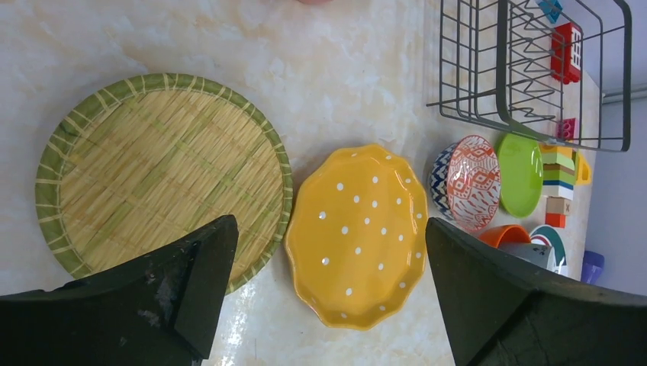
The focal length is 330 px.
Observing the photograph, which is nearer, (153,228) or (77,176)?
(77,176)

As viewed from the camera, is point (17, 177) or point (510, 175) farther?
point (510, 175)

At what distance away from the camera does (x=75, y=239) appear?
0.701 feet

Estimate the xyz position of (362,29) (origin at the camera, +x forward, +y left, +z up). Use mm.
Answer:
(374, -38, 175)

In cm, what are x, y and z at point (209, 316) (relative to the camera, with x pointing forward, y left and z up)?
(11.6, 4.2, -4.8)

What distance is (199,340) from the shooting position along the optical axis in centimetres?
10.7

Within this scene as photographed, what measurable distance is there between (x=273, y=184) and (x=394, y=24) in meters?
0.259

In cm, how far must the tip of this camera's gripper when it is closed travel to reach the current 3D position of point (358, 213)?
21.3

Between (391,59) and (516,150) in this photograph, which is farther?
(516,150)

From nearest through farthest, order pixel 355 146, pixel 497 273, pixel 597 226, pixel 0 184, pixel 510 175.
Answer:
1. pixel 497 273
2. pixel 0 184
3. pixel 355 146
4. pixel 510 175
5. pixel 597 226

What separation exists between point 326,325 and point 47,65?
0.304 m

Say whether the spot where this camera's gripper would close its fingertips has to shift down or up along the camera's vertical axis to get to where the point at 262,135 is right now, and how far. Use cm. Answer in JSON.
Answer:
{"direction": "up", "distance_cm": 6.1}

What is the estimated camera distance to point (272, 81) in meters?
0.313

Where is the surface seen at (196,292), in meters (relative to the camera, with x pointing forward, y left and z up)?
(0.105, 0.042, -0.035)

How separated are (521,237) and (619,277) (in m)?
0.457

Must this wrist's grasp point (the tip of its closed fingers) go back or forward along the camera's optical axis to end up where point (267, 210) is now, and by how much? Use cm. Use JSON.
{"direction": "forward", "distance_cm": 14.4}

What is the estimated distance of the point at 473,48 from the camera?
49.6 centimetres

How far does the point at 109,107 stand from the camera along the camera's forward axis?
8.83 inches

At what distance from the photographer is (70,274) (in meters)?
0.210

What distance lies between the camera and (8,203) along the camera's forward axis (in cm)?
21.1

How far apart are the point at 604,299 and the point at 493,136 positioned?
0.519 metres

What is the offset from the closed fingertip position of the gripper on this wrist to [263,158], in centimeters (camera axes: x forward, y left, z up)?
(14.1, 5.7, 4.0)

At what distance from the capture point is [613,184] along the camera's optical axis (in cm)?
77.8

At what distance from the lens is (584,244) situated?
0.737m

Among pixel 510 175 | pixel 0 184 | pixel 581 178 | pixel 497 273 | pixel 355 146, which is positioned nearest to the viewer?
pixel 497 273

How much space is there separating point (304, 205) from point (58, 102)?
202mm

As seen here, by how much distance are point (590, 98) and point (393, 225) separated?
701mm
